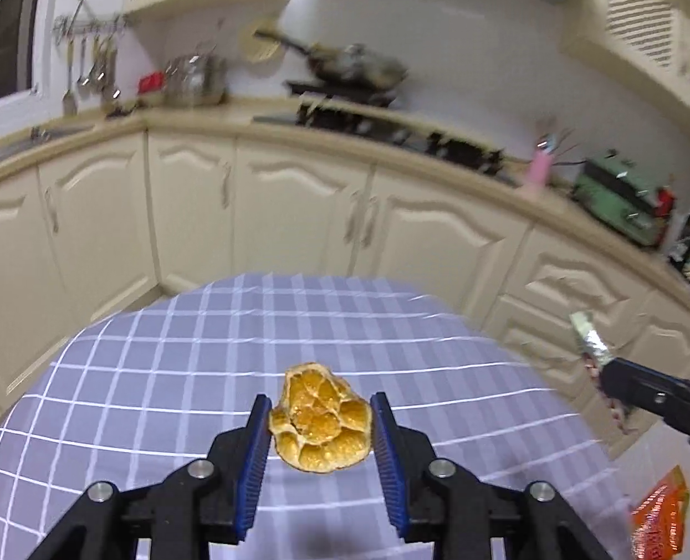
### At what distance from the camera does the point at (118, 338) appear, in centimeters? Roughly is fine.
26 cm.

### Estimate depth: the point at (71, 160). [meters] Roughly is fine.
0.73 m.

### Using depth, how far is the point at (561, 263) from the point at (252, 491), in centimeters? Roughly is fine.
86 cm.

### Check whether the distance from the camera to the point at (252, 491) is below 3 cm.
No.

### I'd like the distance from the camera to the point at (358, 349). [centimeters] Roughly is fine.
31 cm.

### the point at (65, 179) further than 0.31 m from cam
Yes.

